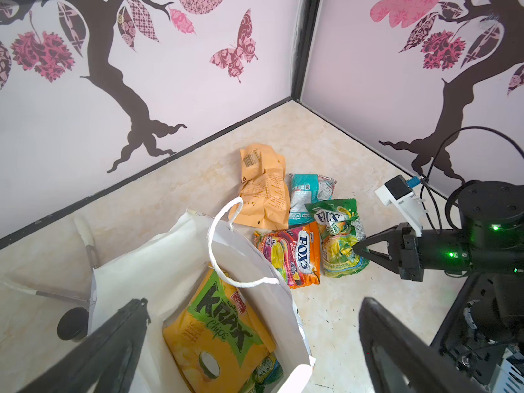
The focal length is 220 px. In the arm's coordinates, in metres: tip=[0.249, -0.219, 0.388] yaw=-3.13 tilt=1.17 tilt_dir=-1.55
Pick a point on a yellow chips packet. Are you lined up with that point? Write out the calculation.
Yellow chips packet: at (218, 340)
Going straight down, the gripper lands at: (248, 366)
Offset right in the picture ≈ -0.049 m
Offset up in the picture ≈ 0.033 m
Picture right, in the arm's axes = (cos(yaw), sin(yaw)) = (cos(-3.13), sin(-3.13)) = (-1.000, -0.012)
Picture up, in the arm's axes = (-sin(yaw), cos(yaw)) = (0.012, -1.000)
Move = offset right · picture right + offset up · picture up = -0.049 · (-1.000, -0.012) + 0.033 · (0.012, -1.000) = (0.049, -0.032) m
Goal = tip + move = (0.249, -0.219) + (0.049, -0.032) = (0.298, -0.251) m
Distance to move = √(0.049² + (-0.032)²) = 0.059 m
Lined up (within 0.02 m)? 0.059 ≥ 0.02, so no
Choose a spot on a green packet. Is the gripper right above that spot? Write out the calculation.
Green packet: at (334, 213)
Going straight down, the gripper lands at: (248, 366)
Offset right in the picture ≈ 0.173 m
Offset up in the picture ≈ 0.223 m
Picture right, in the arm's axes = (cos(yaw), sin(yaw)) = (cos(-3.13), sin(-3.13)) = (-1.000, -0.012)
Picture up, in the arm's axes = (-sin(yaw), cos(yaw)) = (0.012, -1.000)
Move = offset right · picture right + offset up · picture up = 0.173 · (-1.000, -0.012) + 0.223 · (0.012, -1.000) = (-0.170, -0.225) m
Goal = tip + move = (0.249, -0.219) + (-0.170, -0.225) = (0.079, -0.444) m
Distance to move = √((-0.170)² + (-0.225)²) = 0.282 m
Lined up (within 0.02 m)? 0.282 ≥ 0.02, so no
